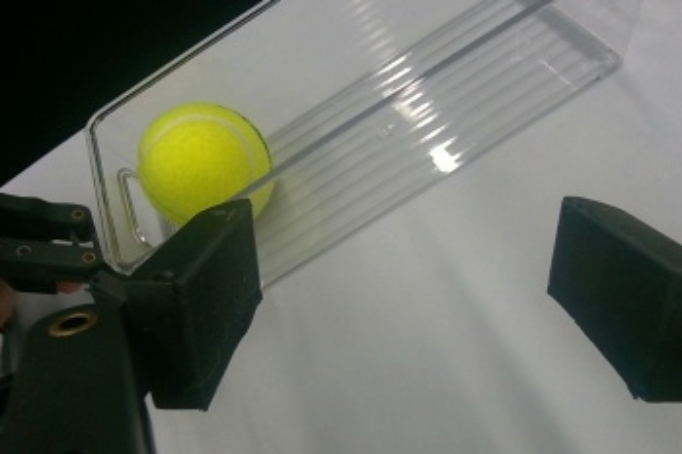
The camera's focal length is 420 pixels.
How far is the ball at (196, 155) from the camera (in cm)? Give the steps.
True size ≈ 6.1 cm
Edges: (143, 191), (248, 121)
Size in the image = √((248 − 143)² + (191 − 121)²) = 126 px
Distance = focal length × true size / size in the image = 420 × 6.1 / 126 = 20.3 cm
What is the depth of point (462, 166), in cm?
22.5
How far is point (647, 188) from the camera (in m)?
0.192
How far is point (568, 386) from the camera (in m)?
0.169
